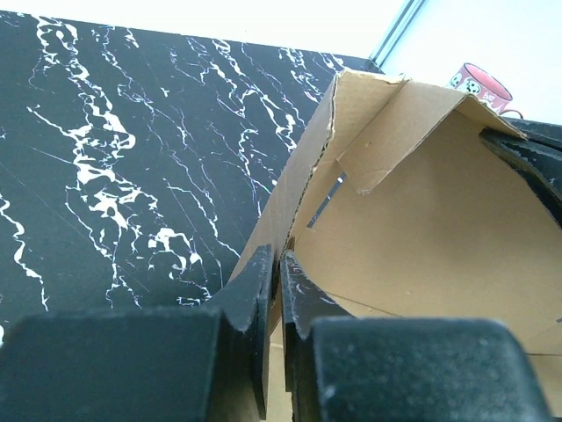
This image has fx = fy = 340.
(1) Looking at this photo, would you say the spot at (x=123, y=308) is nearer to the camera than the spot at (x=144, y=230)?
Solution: Yes.
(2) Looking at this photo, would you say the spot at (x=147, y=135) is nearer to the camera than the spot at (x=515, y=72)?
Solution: Yes.
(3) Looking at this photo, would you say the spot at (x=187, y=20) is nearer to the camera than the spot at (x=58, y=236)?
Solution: No.
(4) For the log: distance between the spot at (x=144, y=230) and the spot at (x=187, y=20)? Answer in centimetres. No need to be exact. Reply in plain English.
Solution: ~38 centimetres
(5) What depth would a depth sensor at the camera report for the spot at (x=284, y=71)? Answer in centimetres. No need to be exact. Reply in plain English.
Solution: The camera is 54 centimetres from the spot at (x=284, y=71).
